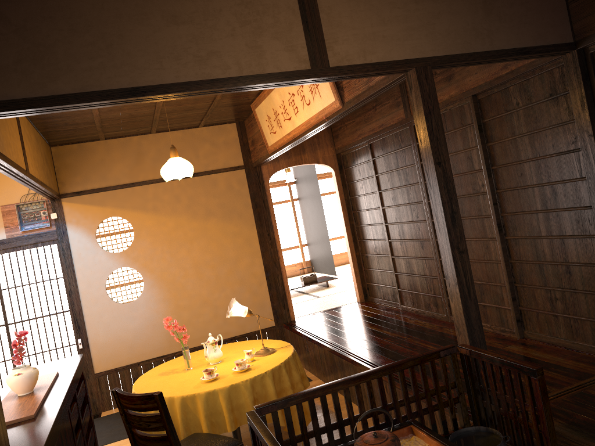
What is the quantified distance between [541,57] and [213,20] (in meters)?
2.04

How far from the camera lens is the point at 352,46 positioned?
2706mm

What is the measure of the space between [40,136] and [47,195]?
64 centimetres

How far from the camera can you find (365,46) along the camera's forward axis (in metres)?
2.73

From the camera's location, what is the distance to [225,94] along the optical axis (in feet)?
16.5

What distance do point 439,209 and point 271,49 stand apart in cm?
124

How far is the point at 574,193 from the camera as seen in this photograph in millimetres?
3468

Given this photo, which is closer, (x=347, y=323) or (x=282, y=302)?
(x=347, y=323)

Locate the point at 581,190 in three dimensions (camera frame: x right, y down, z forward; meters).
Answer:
(1.88, -0.12, 3.41)

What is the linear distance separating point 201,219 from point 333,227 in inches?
391

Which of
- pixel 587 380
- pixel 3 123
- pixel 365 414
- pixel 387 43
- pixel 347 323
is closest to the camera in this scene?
pixel 365 414

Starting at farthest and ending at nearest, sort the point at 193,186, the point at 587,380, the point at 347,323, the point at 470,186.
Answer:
the point at 193,186 > the point at 347,323 > the point at 470,186 > the point at 587,380

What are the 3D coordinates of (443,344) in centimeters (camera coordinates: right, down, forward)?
(124, 116, 438)

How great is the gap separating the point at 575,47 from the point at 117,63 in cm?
268

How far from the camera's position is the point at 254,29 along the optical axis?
254cm

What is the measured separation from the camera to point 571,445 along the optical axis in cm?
247

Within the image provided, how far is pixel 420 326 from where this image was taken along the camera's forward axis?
5.11 metres

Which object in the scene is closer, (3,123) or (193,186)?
(3,123)

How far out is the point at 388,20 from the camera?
2.78m

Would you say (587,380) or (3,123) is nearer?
(587,380)

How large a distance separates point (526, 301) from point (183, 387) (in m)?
2.72

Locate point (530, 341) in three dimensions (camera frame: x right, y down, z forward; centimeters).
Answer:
(182, 105, 404)

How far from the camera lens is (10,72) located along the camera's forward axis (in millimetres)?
2193
